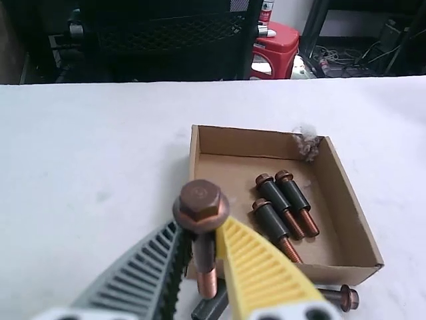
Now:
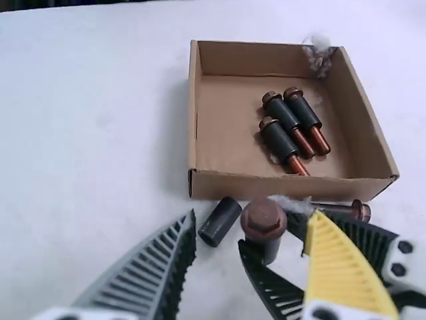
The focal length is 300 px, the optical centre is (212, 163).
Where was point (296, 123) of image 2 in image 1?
[287, 205]
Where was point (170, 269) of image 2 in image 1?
on the gripper
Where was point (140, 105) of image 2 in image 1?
[141, 184]
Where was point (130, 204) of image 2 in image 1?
hidden
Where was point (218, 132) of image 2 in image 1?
hidden
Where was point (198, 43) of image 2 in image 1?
[199, 127]
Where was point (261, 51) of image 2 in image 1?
[254, 133]
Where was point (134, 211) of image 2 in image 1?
hidden
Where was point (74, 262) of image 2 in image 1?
out of view
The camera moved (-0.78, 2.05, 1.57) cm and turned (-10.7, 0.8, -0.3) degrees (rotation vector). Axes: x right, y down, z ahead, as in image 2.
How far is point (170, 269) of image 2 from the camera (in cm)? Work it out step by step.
In image 1: it moves with the camera, so can't triangulate
Depth by eye ≈ 9.6 cm
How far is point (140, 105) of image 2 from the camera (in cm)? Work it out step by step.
In image 1: (141, 184)
Lens distortion: small
Without the rotation = (141, 184) rotated by (10.7, -0.8, 0.3) degrees = (136, 127)
Parallax in y = 127 - 105 = 22 px
Pixels from centre = 127 - 163 = -36 px
Depth = (focal length × move down - pixels from centre × move ahead) / parallax = (300 × 2.05 - (-36) × 1.57) / 22 = (615 - (-56.52)) / 22 = 671.52 / 22 = 30.5 cm
